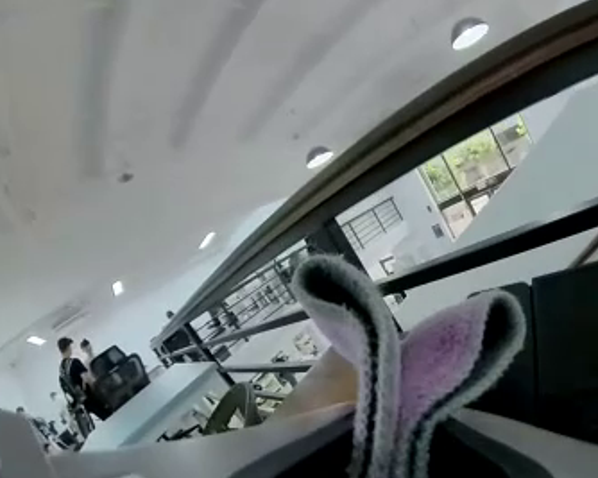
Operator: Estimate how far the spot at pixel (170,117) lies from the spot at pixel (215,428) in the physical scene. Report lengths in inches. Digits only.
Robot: 196.2
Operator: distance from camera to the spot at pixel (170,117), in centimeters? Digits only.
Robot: 466.8
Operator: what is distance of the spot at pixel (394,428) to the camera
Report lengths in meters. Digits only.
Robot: 0.067
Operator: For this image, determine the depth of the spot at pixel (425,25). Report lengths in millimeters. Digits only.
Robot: 3996
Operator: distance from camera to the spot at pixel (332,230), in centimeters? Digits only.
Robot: 55.7
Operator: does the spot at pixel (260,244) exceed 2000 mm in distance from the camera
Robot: No
